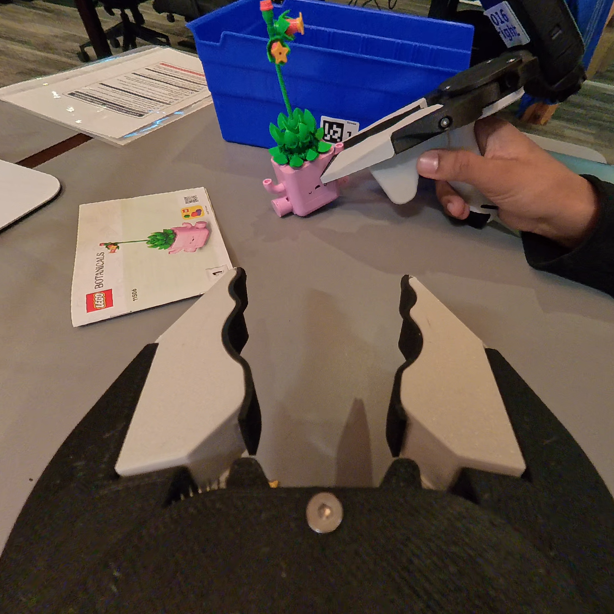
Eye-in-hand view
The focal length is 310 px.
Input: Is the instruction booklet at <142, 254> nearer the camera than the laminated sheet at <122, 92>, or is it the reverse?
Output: instruction booklet
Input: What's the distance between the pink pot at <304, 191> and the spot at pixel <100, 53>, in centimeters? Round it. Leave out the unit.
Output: 242
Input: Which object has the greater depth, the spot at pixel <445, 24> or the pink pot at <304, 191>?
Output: spot at pixel <445, 24>
